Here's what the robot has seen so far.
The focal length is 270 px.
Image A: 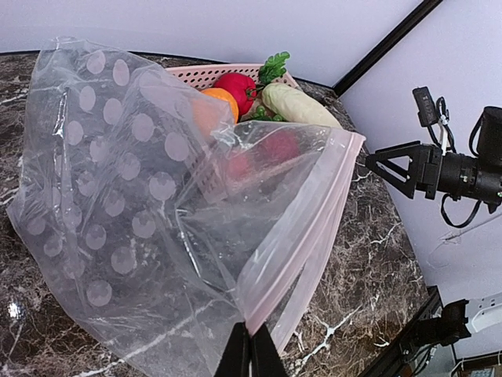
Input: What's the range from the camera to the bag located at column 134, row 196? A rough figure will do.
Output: 292 millimeters.
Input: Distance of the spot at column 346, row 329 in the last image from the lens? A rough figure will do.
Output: 410 millimeters.
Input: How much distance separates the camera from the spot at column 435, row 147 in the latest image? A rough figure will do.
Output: 271 millimeters.
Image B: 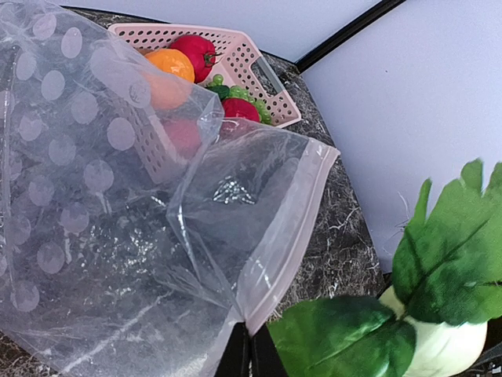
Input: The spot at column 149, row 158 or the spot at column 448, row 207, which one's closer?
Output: The spot at column 448, row 207.
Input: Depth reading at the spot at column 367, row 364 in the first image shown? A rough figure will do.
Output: 393 millimeters.
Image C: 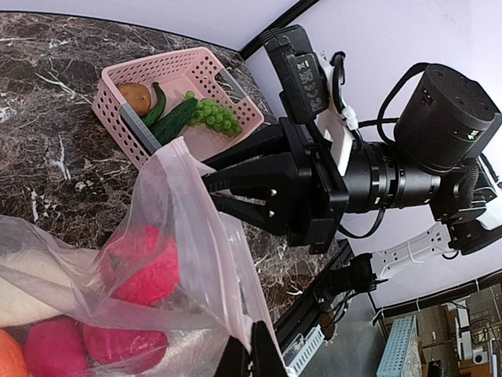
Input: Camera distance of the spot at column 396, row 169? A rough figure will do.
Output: 178 millimeters.
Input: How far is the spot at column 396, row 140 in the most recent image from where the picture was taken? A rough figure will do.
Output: 173 millimeters.
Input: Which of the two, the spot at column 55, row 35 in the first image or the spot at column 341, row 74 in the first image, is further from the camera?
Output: The spot at column 341, row 74 in the first image.
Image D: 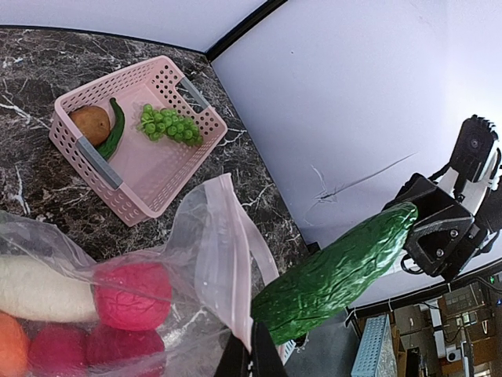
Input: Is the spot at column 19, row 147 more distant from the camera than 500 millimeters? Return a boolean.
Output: False
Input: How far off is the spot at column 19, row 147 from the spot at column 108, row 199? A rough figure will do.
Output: 157 millimeters.
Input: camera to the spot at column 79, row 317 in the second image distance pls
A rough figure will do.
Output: 200 millimeters.
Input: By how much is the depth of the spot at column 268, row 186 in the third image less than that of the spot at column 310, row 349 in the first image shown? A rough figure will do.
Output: 185 millimeters.
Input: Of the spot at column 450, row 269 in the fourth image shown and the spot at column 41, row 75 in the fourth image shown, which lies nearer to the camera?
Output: The spot at column 450, row 269 in the fourth image shown.
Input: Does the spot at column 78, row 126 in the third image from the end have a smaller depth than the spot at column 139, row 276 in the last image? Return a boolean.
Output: False
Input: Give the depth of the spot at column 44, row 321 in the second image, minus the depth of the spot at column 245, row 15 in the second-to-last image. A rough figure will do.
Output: -519 millimeters.
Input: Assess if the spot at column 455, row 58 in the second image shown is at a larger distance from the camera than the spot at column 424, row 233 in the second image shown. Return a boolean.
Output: True
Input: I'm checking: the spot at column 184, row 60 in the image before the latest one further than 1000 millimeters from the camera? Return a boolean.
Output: False
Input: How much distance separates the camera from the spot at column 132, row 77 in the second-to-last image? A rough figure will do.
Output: 391 millimeters.
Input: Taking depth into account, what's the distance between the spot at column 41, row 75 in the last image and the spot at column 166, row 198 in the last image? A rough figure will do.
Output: 311 millimeters.
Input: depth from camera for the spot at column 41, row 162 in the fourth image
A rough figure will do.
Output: 304 millimeters.
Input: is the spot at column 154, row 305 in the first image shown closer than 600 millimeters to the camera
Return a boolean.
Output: True
